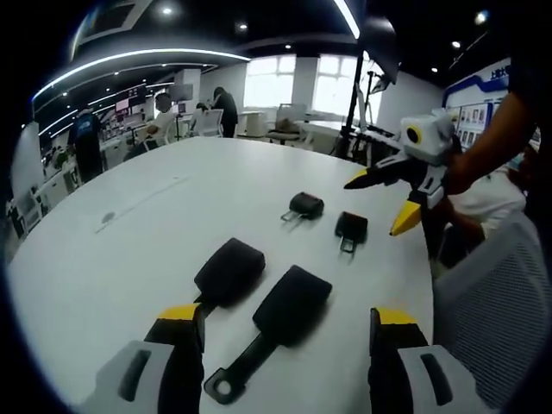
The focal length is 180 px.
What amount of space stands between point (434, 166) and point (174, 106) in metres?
4.163

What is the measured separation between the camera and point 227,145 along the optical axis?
0.752 metres

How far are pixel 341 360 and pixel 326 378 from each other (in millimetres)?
23

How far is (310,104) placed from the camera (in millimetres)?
3752

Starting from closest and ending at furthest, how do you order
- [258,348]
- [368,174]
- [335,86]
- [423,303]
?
[258,348] < [423,303] < [368,174] < [335,86]

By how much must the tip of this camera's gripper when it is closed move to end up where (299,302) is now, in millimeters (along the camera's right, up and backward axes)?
(10, -11, -34)

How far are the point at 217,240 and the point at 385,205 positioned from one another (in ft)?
1.172

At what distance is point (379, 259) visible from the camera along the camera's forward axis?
0.238 meters

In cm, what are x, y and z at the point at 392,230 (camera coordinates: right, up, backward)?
(13.0, -0.9, -19.2)

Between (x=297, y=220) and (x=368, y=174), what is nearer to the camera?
(x=368, y=174)

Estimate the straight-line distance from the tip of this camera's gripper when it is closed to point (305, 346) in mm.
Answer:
62

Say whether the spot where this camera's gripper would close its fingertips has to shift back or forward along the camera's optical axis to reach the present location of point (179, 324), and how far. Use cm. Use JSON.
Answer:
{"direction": "back", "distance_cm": 4.1}

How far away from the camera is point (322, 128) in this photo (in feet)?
5.853

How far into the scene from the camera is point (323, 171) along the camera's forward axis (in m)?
0.521

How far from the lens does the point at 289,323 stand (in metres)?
0.135

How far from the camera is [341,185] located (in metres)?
0.443

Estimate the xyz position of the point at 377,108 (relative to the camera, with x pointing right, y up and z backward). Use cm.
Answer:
(205.6, 252.4, -305.8)

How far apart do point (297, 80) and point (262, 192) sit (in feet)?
15.478

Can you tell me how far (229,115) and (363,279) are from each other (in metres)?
3.581

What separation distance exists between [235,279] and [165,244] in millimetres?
140

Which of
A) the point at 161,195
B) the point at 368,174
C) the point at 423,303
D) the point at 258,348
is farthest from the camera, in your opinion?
the point at 161,195

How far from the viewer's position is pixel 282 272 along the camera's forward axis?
0.212 meters

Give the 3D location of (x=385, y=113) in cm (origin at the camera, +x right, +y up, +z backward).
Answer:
(223.5, 240.0, -302.0)

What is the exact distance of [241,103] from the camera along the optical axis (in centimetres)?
440.5

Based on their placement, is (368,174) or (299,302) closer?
(299,302)

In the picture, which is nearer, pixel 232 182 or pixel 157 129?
pixel 232 182

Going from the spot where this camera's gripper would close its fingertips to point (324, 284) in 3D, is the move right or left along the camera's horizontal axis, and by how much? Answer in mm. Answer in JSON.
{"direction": "right", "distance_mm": 35}
